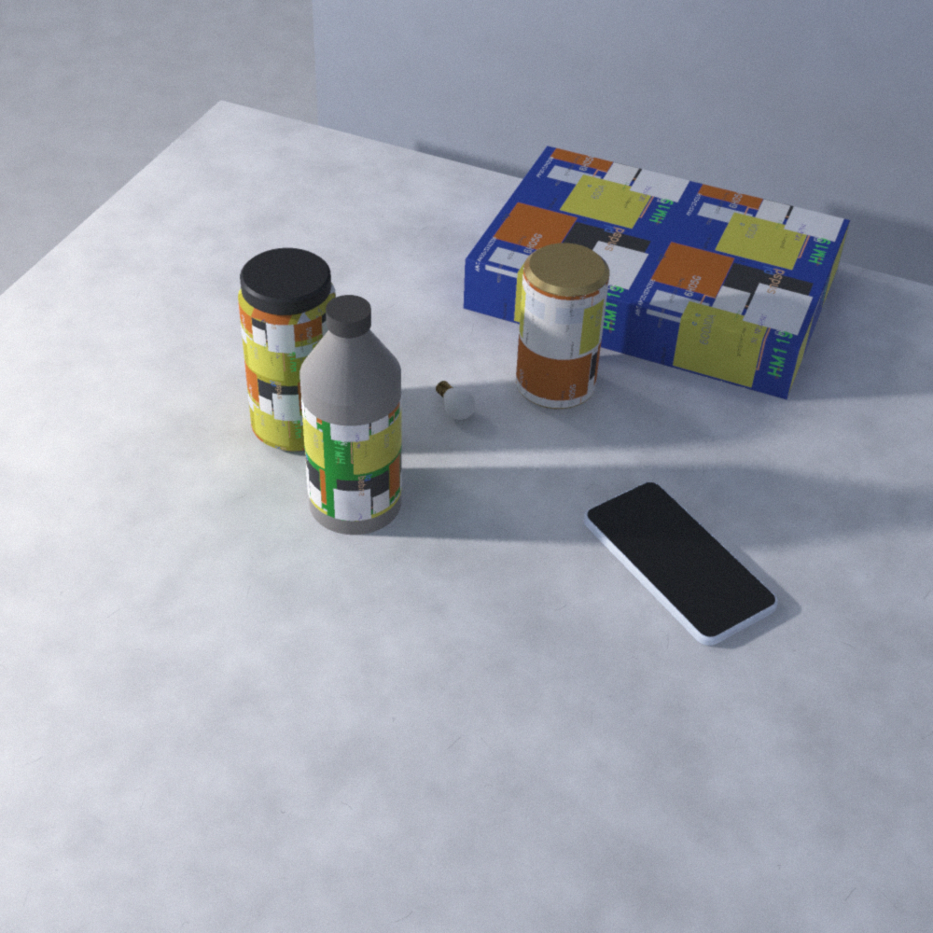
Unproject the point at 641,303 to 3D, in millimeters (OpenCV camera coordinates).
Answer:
(144, -134, 1151)

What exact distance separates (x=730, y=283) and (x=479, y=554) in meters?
0.342

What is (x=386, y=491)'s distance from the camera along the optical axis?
1.012 metres

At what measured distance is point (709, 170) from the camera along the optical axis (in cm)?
155.0

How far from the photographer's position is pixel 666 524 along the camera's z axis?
40.76 inches

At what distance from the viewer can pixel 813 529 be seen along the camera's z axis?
104.8cm

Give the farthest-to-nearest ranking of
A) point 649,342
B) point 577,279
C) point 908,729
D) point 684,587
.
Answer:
point 649,342
point 577,279
point 684,587
point 908,729

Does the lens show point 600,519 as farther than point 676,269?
No

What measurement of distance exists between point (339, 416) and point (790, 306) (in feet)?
1.381

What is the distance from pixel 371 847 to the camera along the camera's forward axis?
2.775 feet

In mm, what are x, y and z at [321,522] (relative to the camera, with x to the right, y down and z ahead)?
(-107, 41, 1033)

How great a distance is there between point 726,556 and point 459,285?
382 mm

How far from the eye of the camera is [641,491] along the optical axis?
106.0cm

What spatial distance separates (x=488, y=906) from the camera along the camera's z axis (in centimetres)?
82.0

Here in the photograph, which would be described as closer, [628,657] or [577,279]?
[628,657]

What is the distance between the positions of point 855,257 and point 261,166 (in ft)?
2.151

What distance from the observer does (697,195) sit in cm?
126.9
